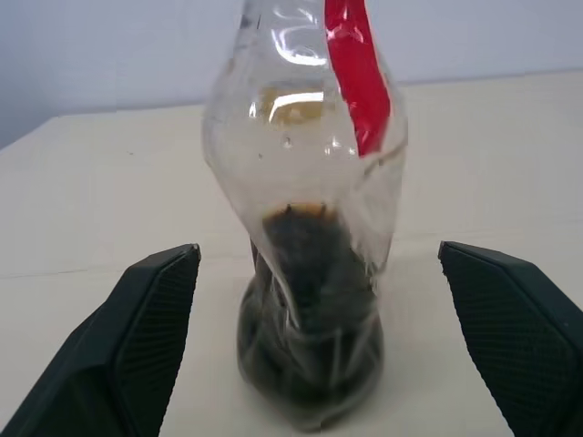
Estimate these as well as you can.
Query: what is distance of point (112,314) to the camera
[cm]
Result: 6.5
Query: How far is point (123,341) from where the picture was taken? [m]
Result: 0.061
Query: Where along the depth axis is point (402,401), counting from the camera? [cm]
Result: 13.4
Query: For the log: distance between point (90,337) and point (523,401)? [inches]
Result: 3.1
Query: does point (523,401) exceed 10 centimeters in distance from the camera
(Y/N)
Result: N
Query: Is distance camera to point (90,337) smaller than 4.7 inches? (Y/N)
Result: Y
